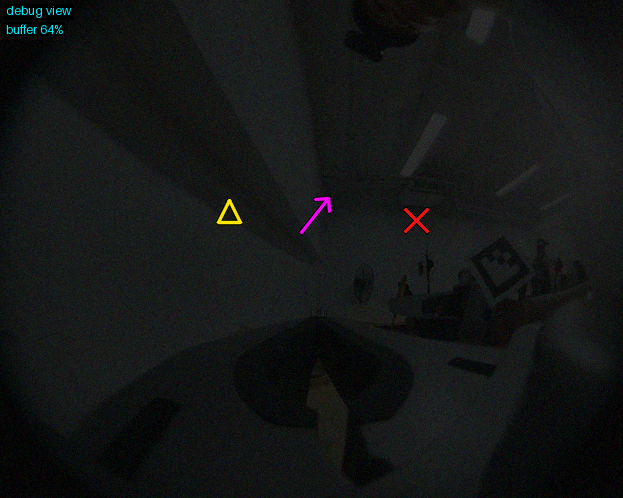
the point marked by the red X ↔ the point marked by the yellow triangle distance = 3.96 metres
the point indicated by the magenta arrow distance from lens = 3.55 metres
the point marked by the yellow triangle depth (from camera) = 0.49 metres
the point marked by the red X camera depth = 3.17 metres
